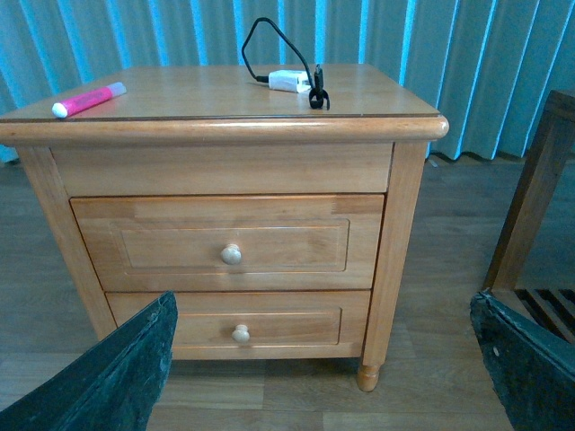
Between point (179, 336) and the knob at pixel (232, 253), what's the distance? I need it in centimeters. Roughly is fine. 20 cm.
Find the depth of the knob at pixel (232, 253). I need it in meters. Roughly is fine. 0.44 m.
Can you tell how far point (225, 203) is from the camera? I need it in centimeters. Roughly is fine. 42 cm.
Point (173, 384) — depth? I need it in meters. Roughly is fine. 0.66 m.
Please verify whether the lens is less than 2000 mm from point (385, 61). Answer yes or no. Yes.
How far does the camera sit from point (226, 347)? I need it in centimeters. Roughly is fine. 56 cm.
